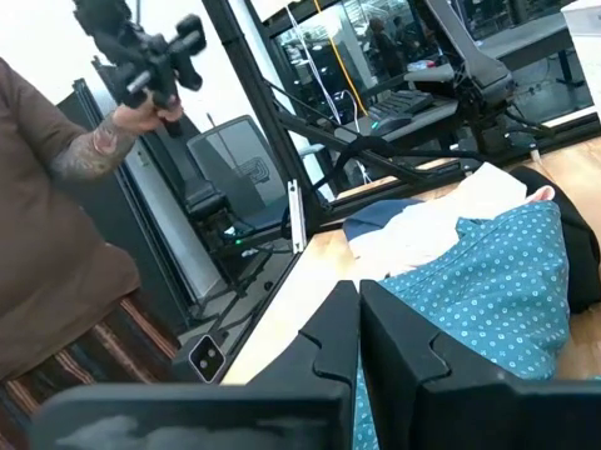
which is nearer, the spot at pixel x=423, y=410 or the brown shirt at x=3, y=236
spot at pixel x=423, y=410

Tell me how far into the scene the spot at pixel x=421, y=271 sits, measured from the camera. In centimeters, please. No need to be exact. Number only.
36

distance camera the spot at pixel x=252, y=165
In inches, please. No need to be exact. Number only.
107

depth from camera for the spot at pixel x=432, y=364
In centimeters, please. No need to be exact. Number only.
6

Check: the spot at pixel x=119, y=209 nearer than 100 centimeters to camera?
no

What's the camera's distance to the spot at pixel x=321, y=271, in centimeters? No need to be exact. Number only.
64

